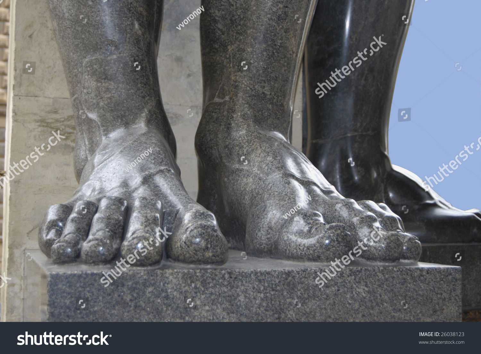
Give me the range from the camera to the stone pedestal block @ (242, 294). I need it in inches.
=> 55.8 in
